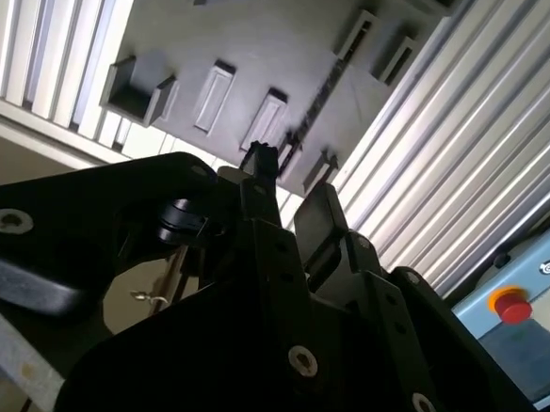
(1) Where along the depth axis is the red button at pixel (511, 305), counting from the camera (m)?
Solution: 0.34 m
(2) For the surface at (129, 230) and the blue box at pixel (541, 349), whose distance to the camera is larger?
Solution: the blue box at pixel (541, 349)
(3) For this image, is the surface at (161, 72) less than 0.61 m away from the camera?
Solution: yes
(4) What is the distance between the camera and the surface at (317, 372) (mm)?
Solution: 63 mm
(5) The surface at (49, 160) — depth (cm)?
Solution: 34 cm
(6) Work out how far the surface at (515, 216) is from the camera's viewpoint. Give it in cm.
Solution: 36 cm
